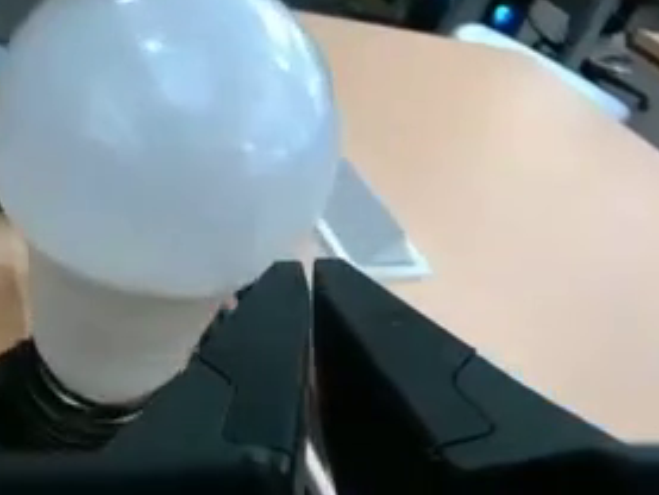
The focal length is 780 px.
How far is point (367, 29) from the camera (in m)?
1.181
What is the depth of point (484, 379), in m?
0.071
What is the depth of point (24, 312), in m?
0.471
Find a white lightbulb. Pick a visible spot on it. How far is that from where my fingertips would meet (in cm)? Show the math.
Where the fingertips would meet: pixel (326, 295), depth ≈ 10.9 cm
White lightbulb: pixel (165, 139), depth ≈ 11.9 cm
Ahead = object depth - fingertip depth = 11.9 - 10.9 = 1.0 cm
Right of the fingertips ≈ -2.4 cm
Down from the fingertips ≈ -2.2 cm
Total distance = sqrt(ahead^2 + right^2 + down^2) = sqrt(1.0^2 + (-2.4)^2 + (-2.2)^2) = 3.4 cm
